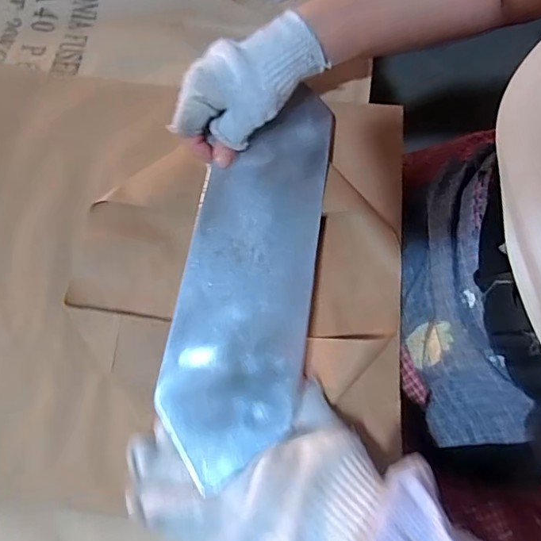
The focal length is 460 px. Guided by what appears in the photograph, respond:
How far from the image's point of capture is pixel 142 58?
44.8 cm

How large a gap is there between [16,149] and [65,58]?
123 mm

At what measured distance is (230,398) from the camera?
1.088 ft

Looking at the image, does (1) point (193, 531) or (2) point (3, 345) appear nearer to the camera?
(1) point (193, 531)

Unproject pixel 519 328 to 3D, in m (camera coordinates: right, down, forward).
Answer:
(0.155, 0.034, 0.301)

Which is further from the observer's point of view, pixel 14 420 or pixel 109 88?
pixel 109 88

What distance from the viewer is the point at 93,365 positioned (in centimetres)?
35.5

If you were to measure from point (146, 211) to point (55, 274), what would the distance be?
0.288ft

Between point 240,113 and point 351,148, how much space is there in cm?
12.3

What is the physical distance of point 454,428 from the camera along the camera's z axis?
0.376 metres

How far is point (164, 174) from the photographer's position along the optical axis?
400 millimetres

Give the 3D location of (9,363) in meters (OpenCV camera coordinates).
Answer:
(-0.198, 0.069, 0.354)

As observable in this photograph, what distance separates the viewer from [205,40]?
1.488 feet

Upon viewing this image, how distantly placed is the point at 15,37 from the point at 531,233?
1.682ft

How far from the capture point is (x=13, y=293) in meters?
0.362

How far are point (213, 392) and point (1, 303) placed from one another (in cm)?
18.2

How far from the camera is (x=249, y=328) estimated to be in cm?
34.7

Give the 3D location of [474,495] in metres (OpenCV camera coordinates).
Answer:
(0.161, 0.175, 0.399)

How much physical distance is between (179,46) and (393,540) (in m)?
0.445

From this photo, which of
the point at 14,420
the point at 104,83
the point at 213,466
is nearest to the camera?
the point at 213,466

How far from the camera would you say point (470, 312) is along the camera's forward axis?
0.346m

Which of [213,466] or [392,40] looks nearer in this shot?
[213,466]

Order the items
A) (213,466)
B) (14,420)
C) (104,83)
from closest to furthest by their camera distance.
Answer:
(213,466) → (14,420) → (104,83)
